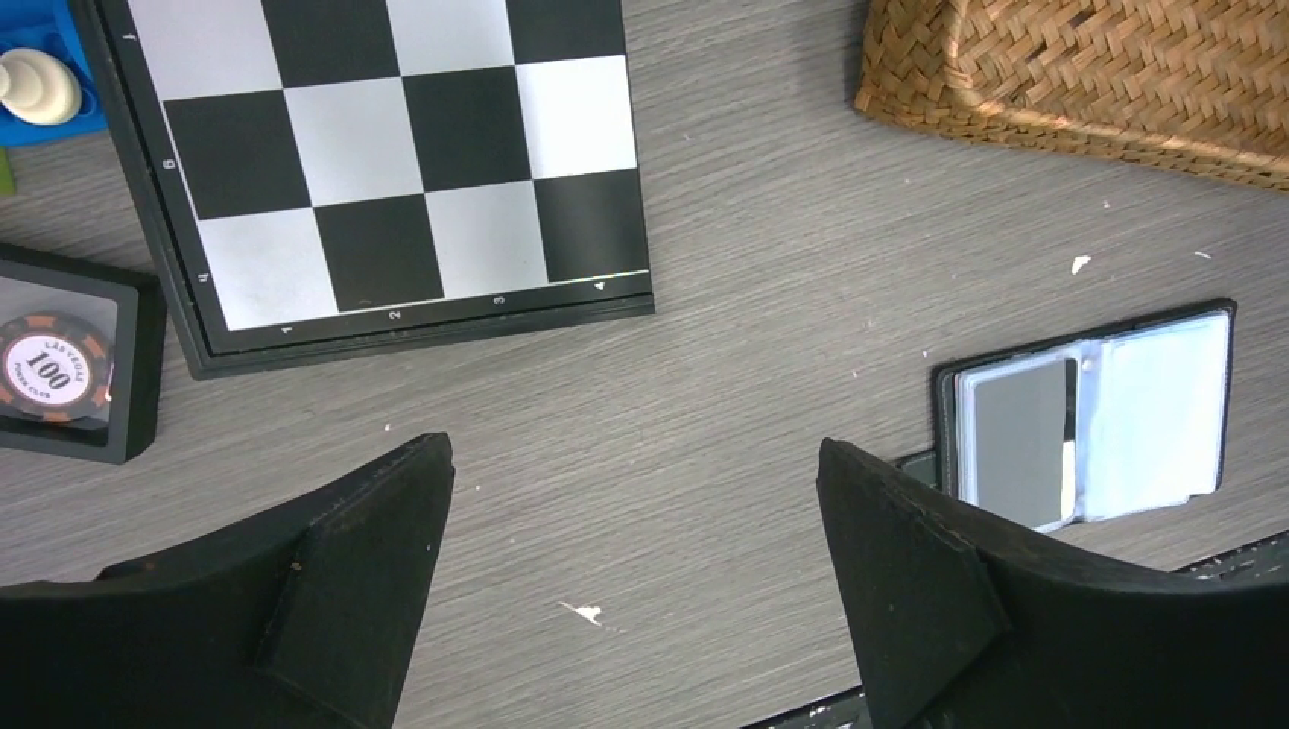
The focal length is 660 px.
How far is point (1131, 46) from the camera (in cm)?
27.5
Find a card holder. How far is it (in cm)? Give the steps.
Pixel: (1081, 418)
Opposite edges: (940, 463), (1227, 394)
Apparent span = sqrt((1227 - 940)^2 + (463 - 394)^2) = 295 px
Actual span: about 15.0 cm
Distance = focal length * actual span / apparent span = 660 * 15.0 / 295 = 33.6 cm
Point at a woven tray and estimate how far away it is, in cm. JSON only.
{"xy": [1143, 82], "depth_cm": 28.0}
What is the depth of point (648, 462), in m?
0.296
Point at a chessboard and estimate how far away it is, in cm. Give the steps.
Pixel: (377, 145)
Opposite edges: (132, 189), (632, 133)
Apparent span = sqrt((632 - 132)^2 + (189 - 133)^2) = 503 px
Actual span: about 15.8 cm
Distance = focal length * actual span / apparent span = 660 * 15.8 / 503 = 20.7 cm
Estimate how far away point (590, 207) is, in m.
0.225
